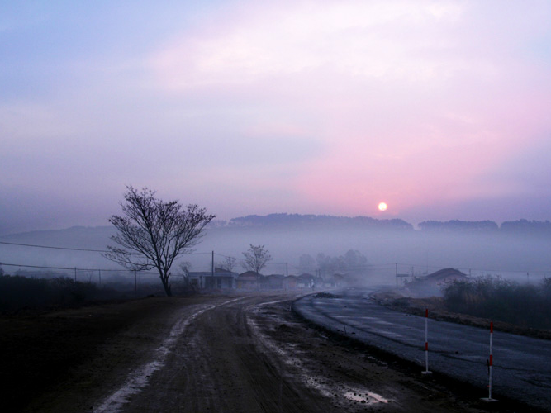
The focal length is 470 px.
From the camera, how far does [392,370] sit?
35.1ft

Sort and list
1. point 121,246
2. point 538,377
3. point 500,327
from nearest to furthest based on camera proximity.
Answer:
point 538,377
point 500,327
point 121,246

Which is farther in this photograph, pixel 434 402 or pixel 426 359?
pixel 426 359

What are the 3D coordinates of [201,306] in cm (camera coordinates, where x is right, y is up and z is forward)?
(-442, -603, 2878)

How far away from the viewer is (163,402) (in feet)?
25.2

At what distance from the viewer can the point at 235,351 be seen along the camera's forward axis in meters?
13.0

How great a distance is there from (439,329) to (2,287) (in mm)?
33301

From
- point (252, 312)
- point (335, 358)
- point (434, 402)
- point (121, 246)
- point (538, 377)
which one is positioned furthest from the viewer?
point (121, 246)

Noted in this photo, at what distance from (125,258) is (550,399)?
136 ft

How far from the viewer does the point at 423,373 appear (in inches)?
392

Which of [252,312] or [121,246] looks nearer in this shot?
[252,312]

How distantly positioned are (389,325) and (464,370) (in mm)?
9987

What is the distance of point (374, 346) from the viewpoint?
46.4 ft

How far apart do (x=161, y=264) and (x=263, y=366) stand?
34399 mm

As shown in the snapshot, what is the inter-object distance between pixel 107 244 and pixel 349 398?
42391mm

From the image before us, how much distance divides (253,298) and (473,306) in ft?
63.4

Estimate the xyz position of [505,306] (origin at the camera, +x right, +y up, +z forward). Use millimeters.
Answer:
(20132, -8716, 40055)

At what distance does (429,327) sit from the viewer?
19.8 m

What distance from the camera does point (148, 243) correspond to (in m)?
43.7

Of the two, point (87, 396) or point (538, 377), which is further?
point (538, 377)

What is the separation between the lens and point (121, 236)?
44.1 m

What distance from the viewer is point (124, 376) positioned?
9686 mm

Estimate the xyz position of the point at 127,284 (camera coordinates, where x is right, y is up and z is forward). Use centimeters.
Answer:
(-1980, -1053, 6535)
